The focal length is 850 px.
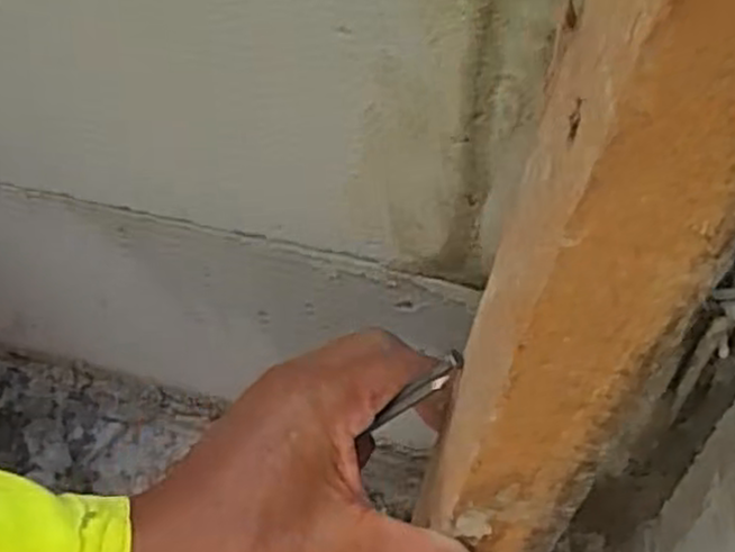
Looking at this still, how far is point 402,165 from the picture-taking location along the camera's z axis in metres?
0.32

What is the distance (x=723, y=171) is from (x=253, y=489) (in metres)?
0.19

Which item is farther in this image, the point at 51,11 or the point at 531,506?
the point at 51,11

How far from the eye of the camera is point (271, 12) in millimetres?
287

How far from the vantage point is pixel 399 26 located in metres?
0.28

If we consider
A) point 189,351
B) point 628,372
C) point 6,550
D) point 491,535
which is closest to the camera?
point 628,372

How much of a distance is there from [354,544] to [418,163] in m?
0.14

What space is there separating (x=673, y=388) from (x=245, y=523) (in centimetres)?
21.3

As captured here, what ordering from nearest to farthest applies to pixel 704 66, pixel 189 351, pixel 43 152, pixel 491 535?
1. pixel 704 66
2. pixel 491 535
3. pixel 43 152
4. pixel 189 351

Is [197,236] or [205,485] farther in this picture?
[197,236]

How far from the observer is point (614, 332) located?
0.21 metres

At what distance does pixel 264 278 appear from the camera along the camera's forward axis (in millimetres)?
422

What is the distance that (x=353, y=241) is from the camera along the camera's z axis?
0.38 meters

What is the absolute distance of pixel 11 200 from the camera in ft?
1.42

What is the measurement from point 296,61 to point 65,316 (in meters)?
0.30

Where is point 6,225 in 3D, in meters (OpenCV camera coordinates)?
(-0.194, -0.027, 0.455)

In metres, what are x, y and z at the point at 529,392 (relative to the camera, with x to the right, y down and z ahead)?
(0.043, 0.031, 0.229)

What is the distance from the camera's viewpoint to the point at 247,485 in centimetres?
28.9

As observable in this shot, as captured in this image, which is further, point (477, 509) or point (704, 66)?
point (477, 509)

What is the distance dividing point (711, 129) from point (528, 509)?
0.16m

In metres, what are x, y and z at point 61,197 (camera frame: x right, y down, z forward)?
(-0.150, -0.039, 0.415)

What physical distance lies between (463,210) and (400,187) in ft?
0.09

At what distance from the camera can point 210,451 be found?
11.80 inches
